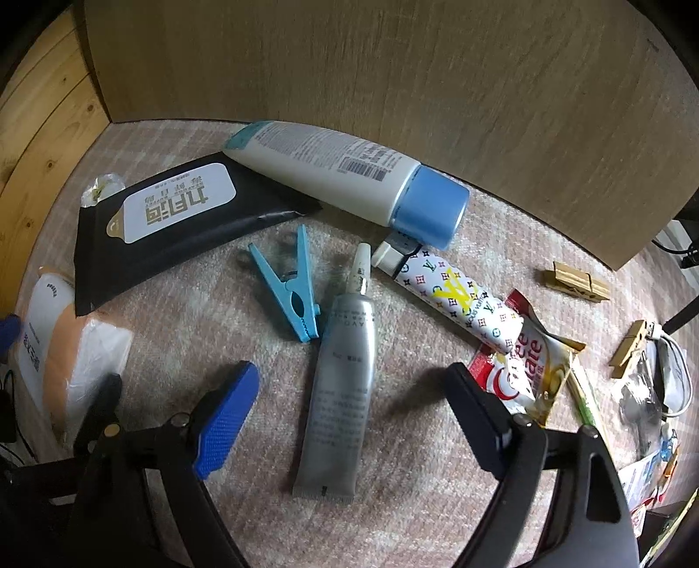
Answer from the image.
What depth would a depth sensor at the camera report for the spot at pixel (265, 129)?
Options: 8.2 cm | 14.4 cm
14.4 cm
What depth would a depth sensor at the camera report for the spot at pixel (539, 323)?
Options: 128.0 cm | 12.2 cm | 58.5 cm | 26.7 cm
12.2 cm
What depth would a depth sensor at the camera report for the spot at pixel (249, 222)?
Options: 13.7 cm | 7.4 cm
13.7 cm
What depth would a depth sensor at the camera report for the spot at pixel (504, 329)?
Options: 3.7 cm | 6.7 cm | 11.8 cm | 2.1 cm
11.8 cm
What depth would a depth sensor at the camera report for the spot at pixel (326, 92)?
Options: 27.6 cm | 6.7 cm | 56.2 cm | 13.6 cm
13.6 cm
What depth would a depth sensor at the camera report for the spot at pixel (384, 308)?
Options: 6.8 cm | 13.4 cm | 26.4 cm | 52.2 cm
13.4 cm
